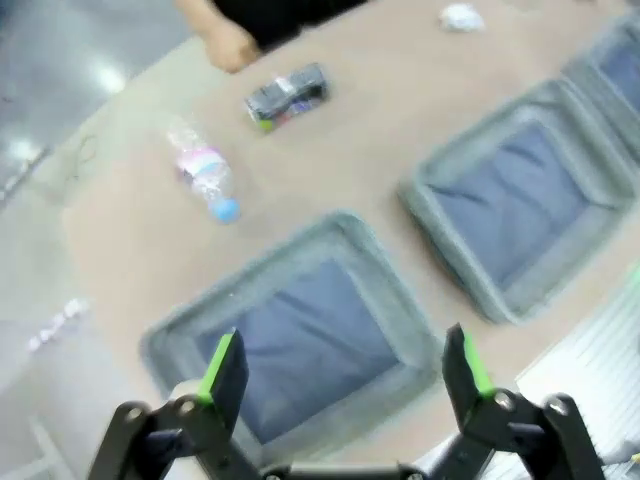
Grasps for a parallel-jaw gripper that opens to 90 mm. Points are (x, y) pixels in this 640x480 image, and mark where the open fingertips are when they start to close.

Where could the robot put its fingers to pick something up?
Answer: [[182, 185], [222, 147]]

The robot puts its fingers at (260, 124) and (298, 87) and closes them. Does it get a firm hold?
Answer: No

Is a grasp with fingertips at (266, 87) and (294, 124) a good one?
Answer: Yes

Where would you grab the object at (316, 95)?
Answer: [[259, 87], [286, 133]]

